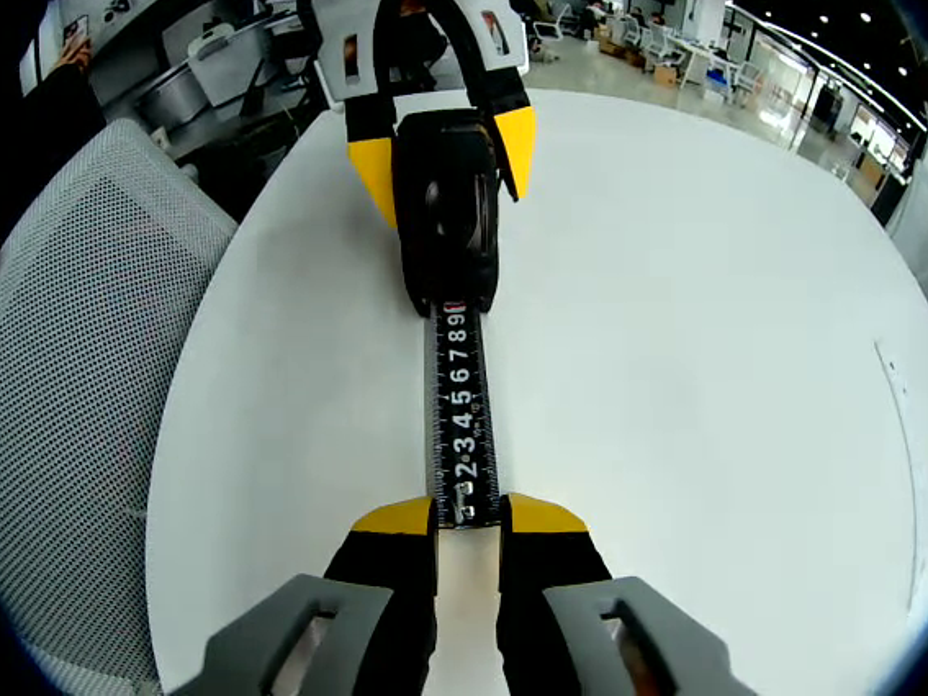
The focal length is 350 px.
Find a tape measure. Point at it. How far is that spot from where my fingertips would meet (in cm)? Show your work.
Where the fingertips would meet: pixel (480, 484), depth ≈ 12.5 cm
Tape measure: pixel (464, 475), depth ≈ 11.8 cm
Forward = object depth − fingertip depth = 11.8 − 12.5 = -0.7 cm
Right of the fingertips ≈ -0.6 cm
Down from the fingertips ≈ -0.7 cm
Distance = √(forward² + right² + down²) = √((-0.7)² + (-0.6)² + (-0.7)²) = 1.2 cm
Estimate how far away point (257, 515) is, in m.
0.119
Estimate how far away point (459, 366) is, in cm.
14.6
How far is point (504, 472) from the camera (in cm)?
13.1
